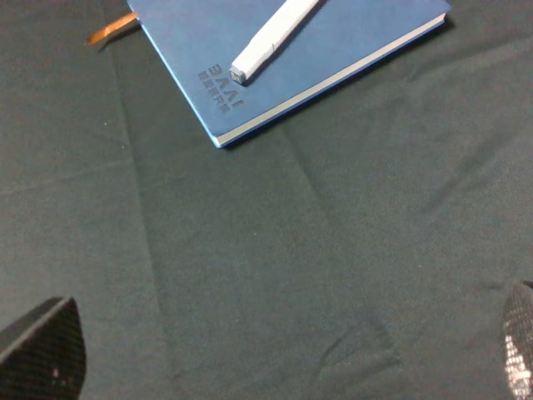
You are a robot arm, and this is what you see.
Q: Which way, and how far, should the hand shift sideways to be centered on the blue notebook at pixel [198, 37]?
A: left by 5.7 cm
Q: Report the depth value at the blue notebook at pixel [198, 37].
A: 38.7 cm
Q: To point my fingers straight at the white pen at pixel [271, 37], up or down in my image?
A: up
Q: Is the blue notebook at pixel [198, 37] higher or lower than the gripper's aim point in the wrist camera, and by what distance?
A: up by 4.0 cm
